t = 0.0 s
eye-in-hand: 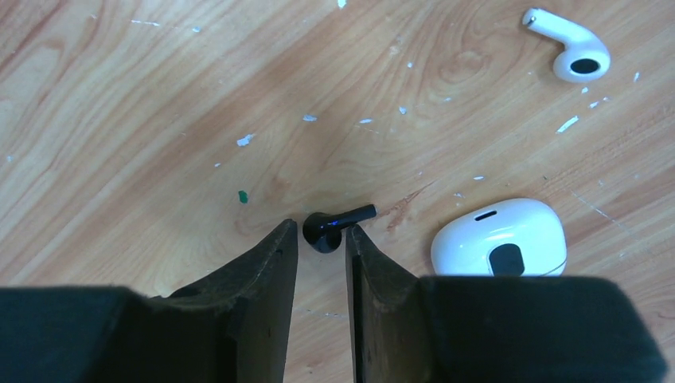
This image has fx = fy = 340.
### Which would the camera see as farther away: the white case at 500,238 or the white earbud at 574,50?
The white case

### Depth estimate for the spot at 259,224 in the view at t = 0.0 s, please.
Roughly 5.9 inches

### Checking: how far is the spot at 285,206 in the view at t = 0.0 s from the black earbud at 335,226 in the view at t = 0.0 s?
Roughly 0.9 inches

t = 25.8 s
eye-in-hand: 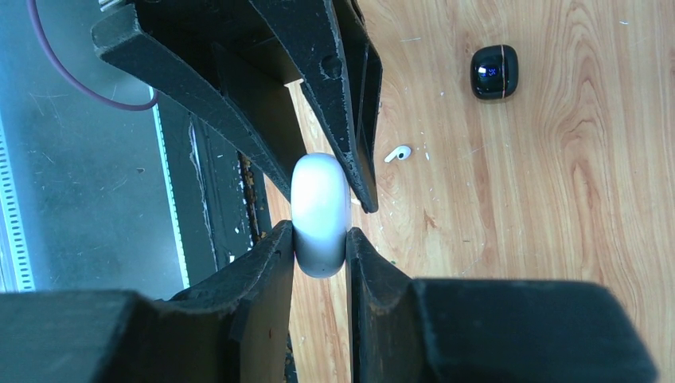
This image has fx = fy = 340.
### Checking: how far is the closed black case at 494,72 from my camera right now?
Roughly 13.4 inches

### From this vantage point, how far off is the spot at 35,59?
Roughly 22.2 inches

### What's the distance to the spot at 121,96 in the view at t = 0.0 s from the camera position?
Roughly 4.8 inches

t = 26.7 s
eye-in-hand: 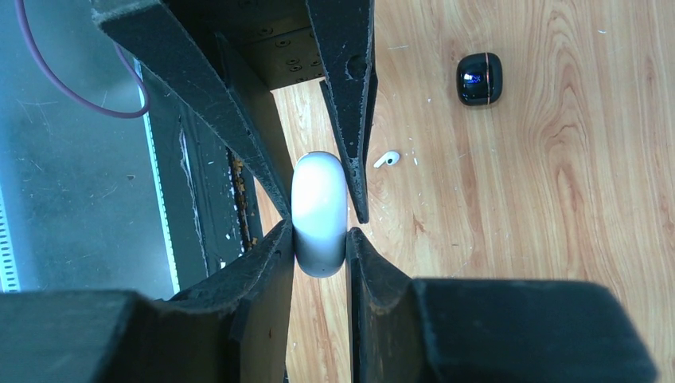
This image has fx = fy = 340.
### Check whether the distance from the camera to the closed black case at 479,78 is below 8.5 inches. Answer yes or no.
No

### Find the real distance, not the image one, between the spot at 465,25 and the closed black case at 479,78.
Roughly 2.7 inches

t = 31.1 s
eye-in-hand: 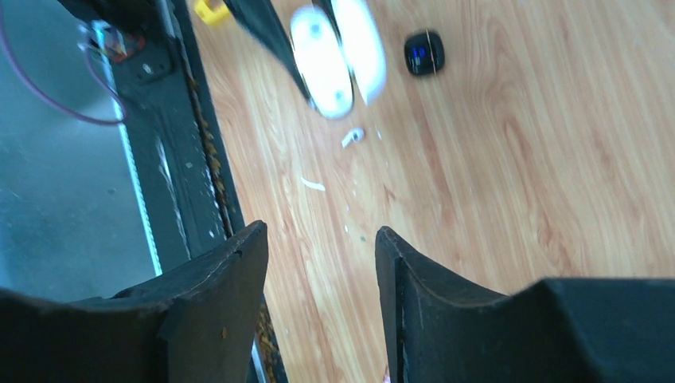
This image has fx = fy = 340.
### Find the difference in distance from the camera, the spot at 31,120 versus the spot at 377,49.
Roughly 16.3 inches

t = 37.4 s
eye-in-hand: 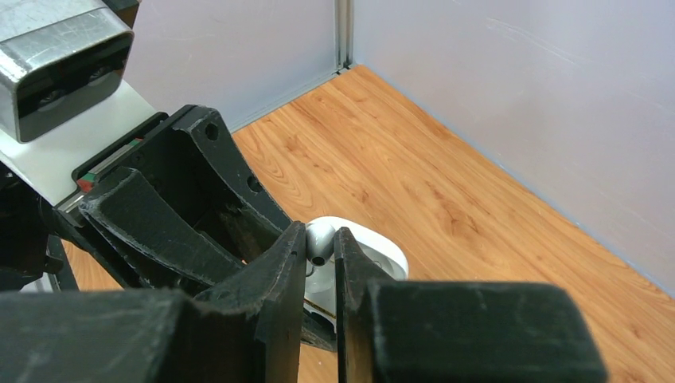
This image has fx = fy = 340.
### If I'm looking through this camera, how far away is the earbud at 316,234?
Roughly 5.6 inches

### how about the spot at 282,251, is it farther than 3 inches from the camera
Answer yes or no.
Yes

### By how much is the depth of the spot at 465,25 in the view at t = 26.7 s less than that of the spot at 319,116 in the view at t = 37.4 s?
14.1 inches

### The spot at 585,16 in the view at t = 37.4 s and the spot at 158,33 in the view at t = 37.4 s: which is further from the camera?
The spot at 158,33 in the view at t = 37.4 s

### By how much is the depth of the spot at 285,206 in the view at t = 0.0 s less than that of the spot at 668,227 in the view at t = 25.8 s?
7.1 inches

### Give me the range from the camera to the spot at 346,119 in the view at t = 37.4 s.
Roughly 28.5 inches

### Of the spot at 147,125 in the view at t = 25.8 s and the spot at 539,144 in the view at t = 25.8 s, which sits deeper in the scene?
The spot at 147,125 in the view at t = 25.8 s

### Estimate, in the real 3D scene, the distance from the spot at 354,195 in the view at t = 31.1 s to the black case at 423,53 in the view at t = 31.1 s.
Roughly 7.4 inches

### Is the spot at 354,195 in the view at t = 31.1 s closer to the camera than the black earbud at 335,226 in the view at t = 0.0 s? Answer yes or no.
No

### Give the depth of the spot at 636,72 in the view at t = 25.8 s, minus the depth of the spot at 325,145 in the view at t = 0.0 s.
7.5 inches

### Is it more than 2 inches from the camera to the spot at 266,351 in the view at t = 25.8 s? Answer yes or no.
Yes

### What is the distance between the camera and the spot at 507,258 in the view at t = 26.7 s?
Roughly 14.8 inches

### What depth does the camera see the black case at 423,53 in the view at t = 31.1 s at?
Roughly 15.6 inches

